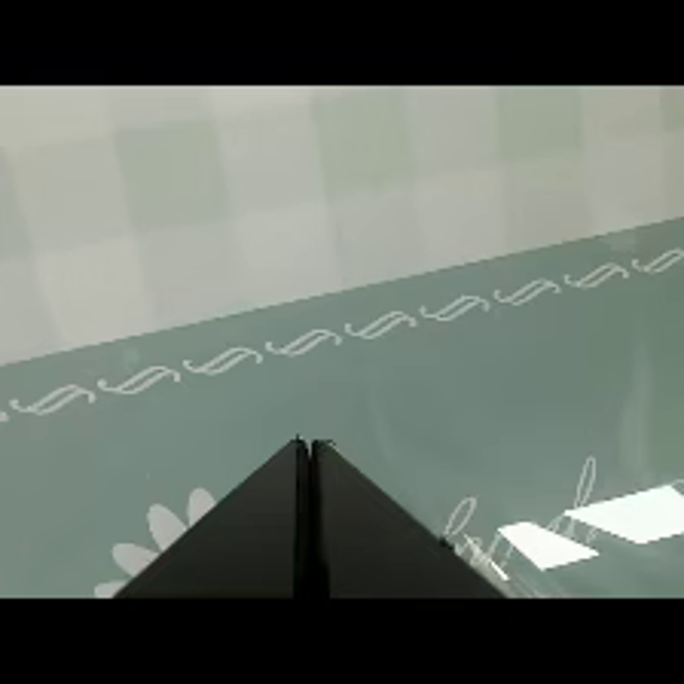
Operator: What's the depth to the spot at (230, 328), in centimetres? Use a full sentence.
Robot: The camera sees the spot at (230, 328) at a depth of 30.4 cm.
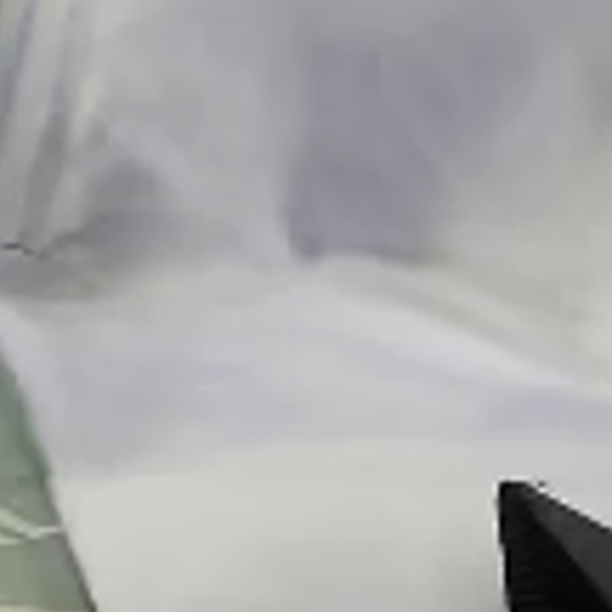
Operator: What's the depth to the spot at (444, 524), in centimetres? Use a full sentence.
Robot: The camera sees the spot at (444, 524) at a depth of 25.7 cm.
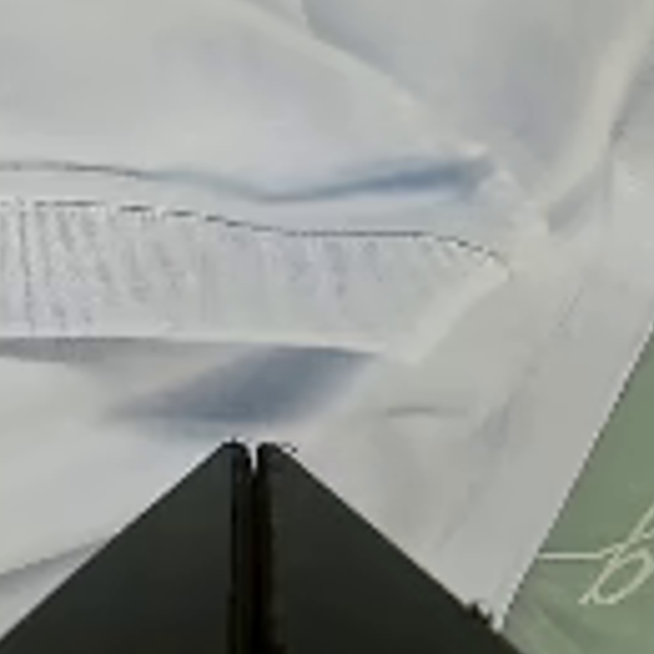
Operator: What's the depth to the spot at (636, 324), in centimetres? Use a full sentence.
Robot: The camera sees the spot at (636, 324) at a depth of 29.2 cm.
